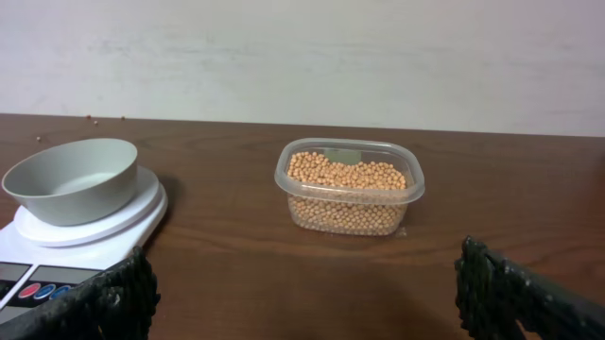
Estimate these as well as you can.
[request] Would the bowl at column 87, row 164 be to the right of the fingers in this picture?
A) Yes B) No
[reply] B
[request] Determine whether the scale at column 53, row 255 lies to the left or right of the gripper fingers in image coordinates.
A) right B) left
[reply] B
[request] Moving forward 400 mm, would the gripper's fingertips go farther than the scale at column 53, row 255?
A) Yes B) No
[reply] A
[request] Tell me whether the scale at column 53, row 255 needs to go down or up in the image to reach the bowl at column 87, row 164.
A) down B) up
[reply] B
